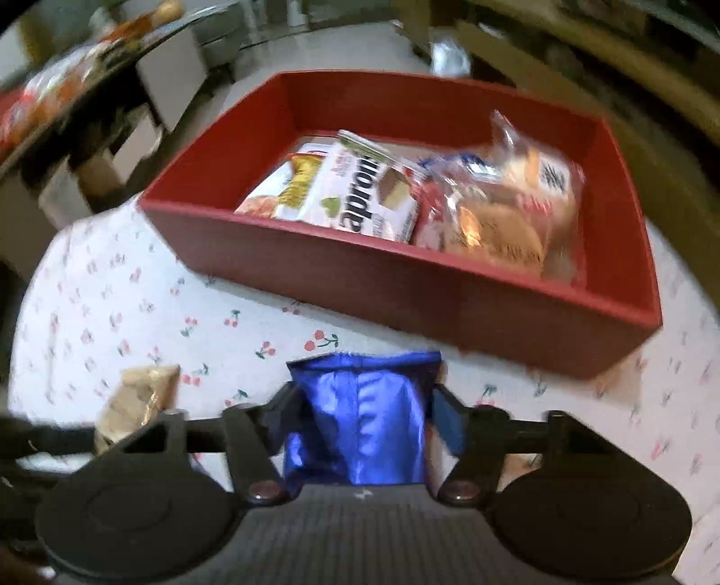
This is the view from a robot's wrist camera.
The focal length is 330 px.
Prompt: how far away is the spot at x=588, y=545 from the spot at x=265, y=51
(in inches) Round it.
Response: around 91 inches

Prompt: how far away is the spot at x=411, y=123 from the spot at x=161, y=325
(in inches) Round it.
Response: around 10 inches

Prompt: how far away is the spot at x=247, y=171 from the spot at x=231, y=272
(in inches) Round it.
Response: around 4 inches

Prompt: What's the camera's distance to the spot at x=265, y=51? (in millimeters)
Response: around 1528 millimeters

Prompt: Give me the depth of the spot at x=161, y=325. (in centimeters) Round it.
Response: around 20 centimeters

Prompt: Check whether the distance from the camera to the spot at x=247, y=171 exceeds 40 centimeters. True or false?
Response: false

